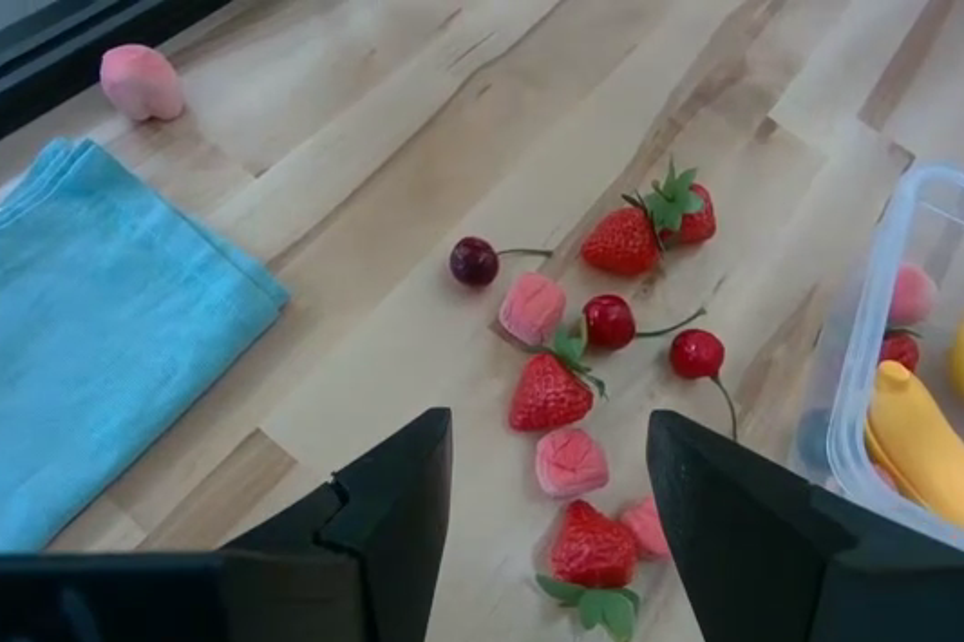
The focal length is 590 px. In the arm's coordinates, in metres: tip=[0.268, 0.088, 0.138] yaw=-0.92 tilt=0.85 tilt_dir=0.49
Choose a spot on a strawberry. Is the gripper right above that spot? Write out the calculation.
Strawberry: at (590, 543)
Spot straight below the gripper: (464, 544)
Error right in the picture ≈ 0.045 m
Error up in the picture ≈ -0.002 m
Picture right, in the arm's axes = (cos(yaw), sin(yaw)) = (cos(-0.92), sin(-0.92)) = (0.606, -0.796)
Picture up, in the arm's axes = (-sin(yaw), cos(yaw)) = (0.796, 0.606)
Move = error right × picture right + error up × picture up = 0.045 × (0.606, -0.796) + (-0.002) × (0.796, 0.606) = (0.026, -0.037) m
Target = tip + move = (0.268, 0.088) + (0.026, -0.037) = (0.294, 0.051) m
Length of the move = √(0.026² + (-0.037)²) = 0.045 m
Lined up (within 0.02 m)? 0.045 ≥ 0.02, so no
